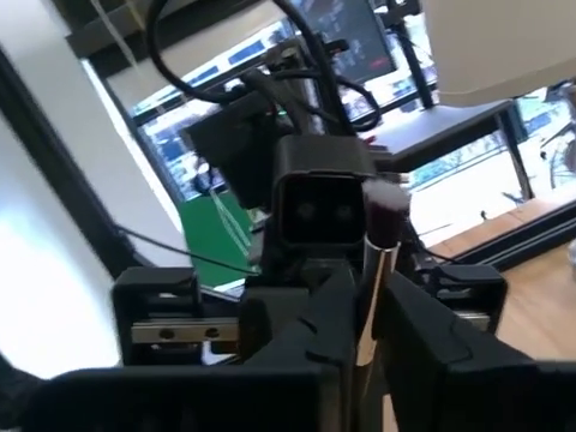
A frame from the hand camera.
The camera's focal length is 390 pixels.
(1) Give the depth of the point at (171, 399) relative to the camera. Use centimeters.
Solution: 3.6
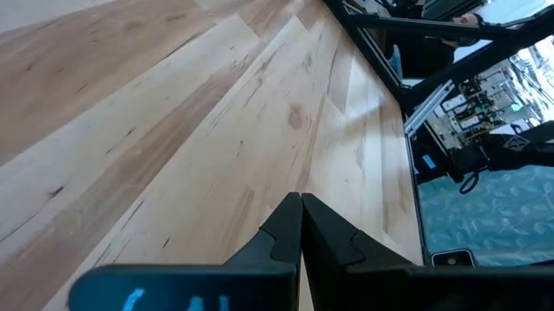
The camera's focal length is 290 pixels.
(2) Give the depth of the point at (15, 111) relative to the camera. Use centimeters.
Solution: 11.4
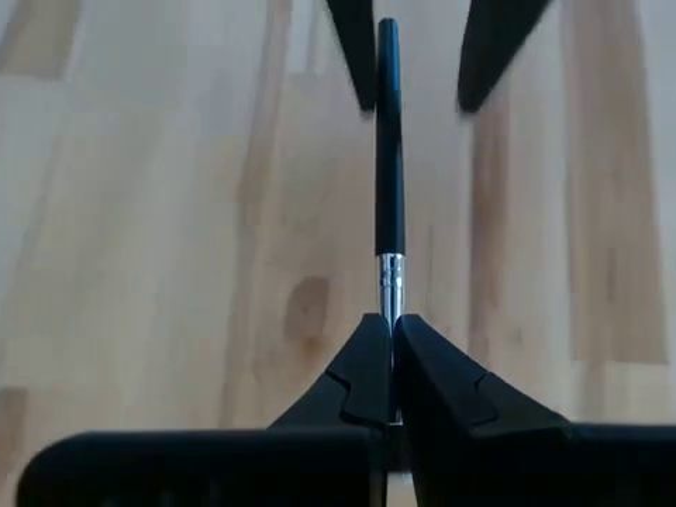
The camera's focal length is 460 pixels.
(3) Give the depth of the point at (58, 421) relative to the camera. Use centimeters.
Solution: 16.8
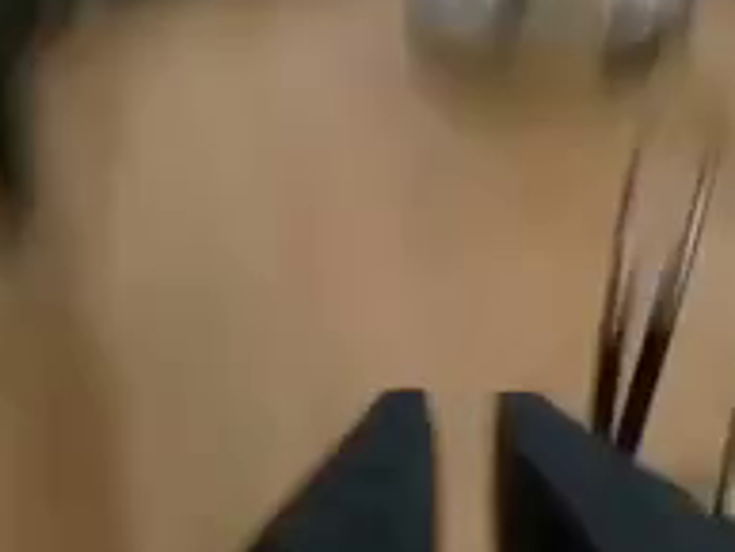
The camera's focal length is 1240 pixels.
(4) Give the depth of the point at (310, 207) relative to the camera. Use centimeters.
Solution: 47.2
